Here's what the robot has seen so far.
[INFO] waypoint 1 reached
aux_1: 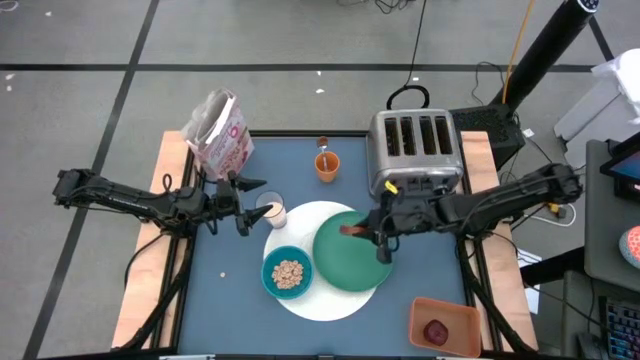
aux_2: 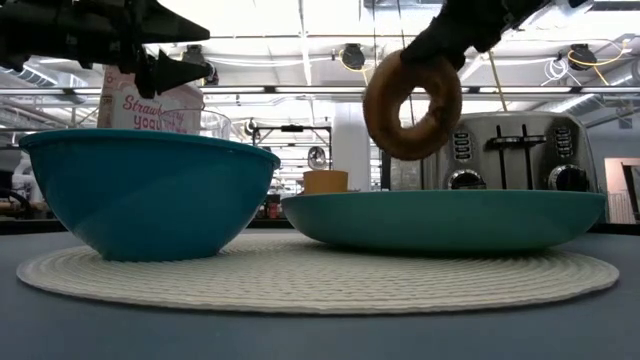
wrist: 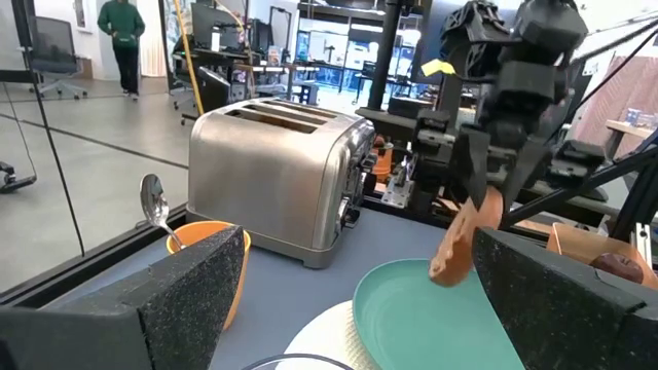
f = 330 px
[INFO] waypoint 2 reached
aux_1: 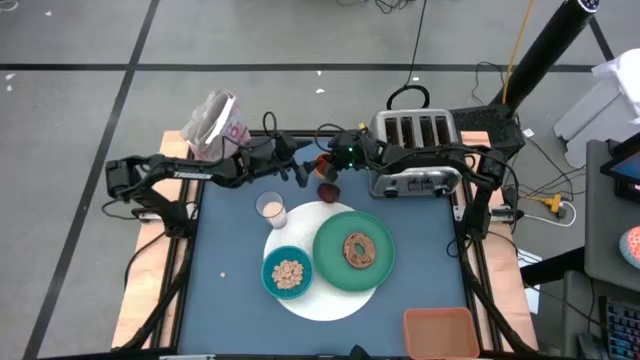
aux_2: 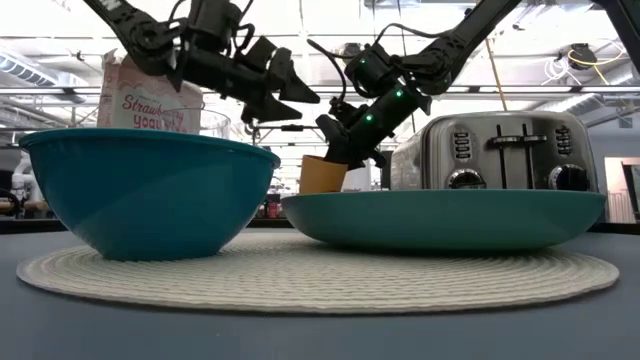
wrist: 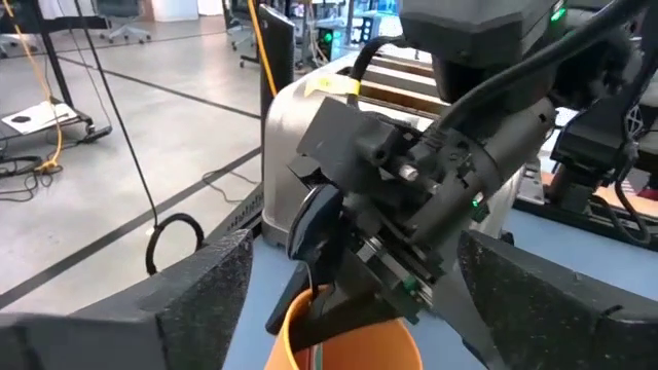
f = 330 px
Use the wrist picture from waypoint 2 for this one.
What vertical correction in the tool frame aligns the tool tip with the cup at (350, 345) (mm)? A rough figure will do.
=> down 112 mm
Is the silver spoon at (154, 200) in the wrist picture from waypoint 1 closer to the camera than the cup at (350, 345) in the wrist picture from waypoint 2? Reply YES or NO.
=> NO
